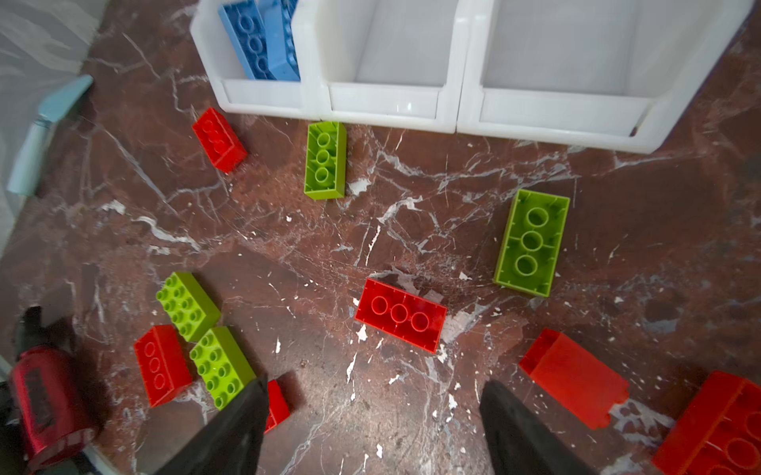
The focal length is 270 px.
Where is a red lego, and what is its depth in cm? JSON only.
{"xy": [392, 310], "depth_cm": 20.2}
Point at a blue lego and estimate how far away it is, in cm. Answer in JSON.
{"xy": [241, 18], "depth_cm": 25.0}
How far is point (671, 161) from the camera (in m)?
0.183
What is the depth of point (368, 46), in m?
0.269
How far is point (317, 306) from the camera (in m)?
0.244
